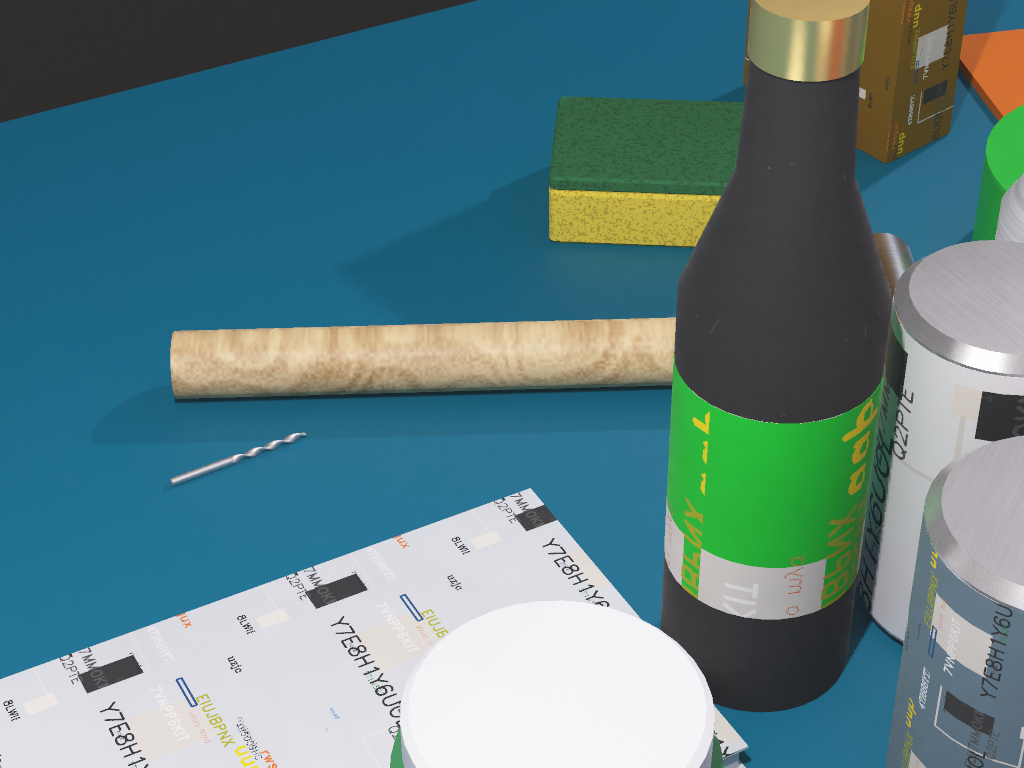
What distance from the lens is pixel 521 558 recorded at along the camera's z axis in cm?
68.9

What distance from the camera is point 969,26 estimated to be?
997 millimetres

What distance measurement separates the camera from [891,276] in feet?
2.586

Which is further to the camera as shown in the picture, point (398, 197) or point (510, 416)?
point (398, 197)

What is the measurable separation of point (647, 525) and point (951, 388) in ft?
0.489

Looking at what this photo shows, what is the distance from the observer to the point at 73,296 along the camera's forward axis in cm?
82.8

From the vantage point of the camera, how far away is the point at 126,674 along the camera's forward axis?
2.129 ft

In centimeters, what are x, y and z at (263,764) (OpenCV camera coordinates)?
(-7.3, 11.3, 61.9)

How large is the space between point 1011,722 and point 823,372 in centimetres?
10.5

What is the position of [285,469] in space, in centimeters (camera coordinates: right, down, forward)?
(-8.0, 3.0, 74.3)

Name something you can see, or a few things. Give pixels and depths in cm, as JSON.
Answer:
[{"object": "bottle", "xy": [778, 377], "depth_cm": 56.9}]

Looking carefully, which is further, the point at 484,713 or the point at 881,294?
the point at 881,294

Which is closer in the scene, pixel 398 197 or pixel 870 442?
pixel 870 442

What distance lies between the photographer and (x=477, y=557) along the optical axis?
27.16 inches

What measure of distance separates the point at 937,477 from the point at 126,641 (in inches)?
10.22

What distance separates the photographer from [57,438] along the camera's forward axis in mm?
758

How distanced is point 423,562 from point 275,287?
185 millimetres

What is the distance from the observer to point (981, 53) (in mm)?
967
